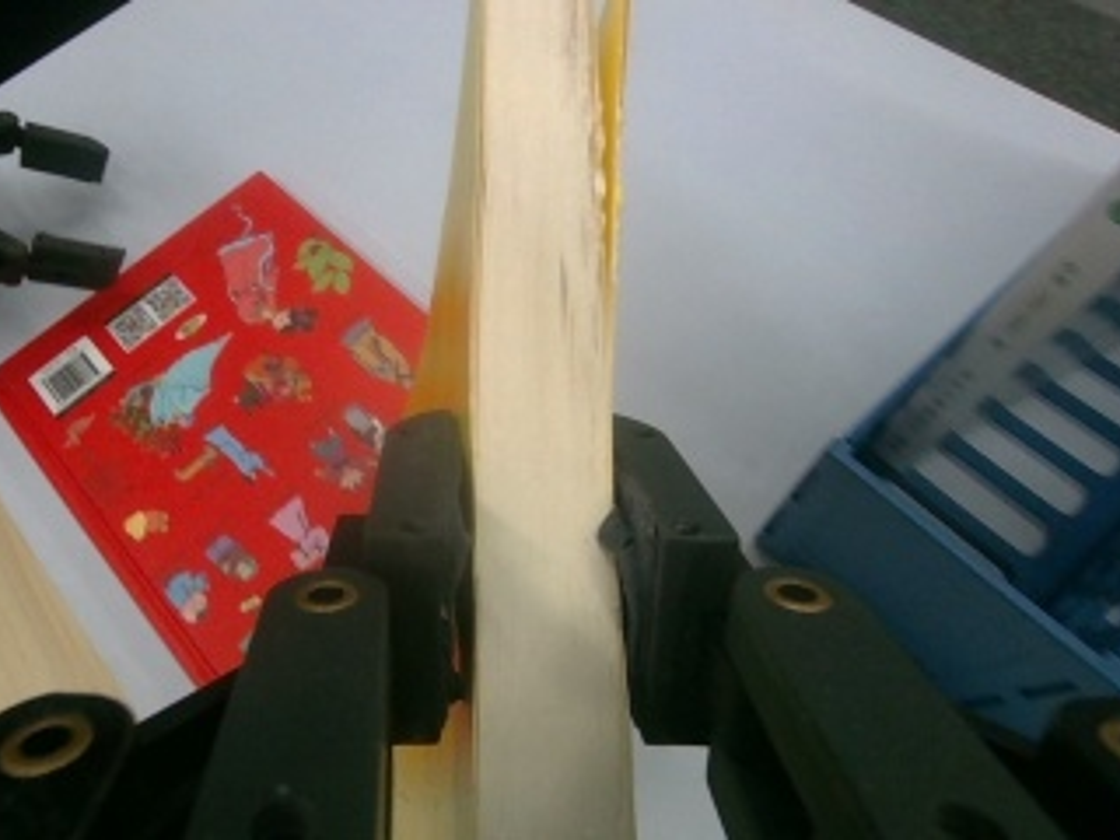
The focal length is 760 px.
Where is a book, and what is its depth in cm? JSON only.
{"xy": [201, 400], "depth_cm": 34.7}
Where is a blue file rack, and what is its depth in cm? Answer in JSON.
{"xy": [1009, 547], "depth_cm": 28.4}
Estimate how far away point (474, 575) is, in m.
0.084
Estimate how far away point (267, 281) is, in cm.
37.0
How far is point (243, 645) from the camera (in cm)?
29.9
